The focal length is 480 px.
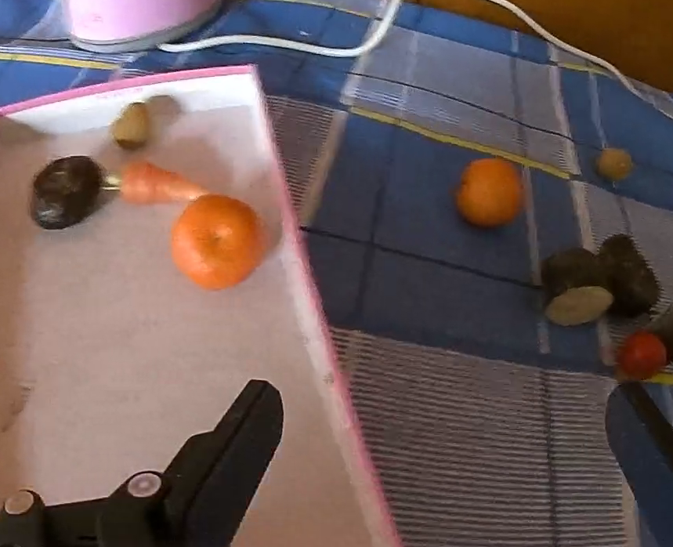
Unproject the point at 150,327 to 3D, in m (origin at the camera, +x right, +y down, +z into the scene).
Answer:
(-0.085, 0.024, 0.205)

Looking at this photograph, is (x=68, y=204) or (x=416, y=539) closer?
(x=416, y=539)

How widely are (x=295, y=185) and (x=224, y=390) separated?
0.12 m

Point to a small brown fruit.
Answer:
(131, 124)

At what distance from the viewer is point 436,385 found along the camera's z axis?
20.8 cm

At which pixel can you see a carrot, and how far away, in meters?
(158, 182), 0.238 meters

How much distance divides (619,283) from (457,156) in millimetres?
135

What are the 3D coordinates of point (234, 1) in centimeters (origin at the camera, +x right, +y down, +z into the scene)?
(-10.8, -25.0, 39.6)

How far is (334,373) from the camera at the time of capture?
17.1cm

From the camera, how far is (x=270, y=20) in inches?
14.88

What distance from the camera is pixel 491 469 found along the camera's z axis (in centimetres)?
18.5

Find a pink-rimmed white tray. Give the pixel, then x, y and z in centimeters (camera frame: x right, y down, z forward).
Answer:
(77,411), at (-11.3, 5.8, 17.9)

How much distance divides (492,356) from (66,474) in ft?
0.66

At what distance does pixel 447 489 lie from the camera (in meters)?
0.18

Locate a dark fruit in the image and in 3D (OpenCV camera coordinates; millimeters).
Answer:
(65, 192), at (-143, -39, 219)

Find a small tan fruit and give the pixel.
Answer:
(613,161)

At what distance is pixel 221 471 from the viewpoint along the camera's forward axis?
8.3cm

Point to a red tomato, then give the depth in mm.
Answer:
(643,353), 207 mm

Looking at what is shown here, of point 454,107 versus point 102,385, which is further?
point 454,107

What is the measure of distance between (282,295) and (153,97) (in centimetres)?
16.3

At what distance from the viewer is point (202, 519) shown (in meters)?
0.07

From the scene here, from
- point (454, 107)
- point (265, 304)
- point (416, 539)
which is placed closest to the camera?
point (416, 539)

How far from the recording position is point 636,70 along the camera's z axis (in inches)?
17.40
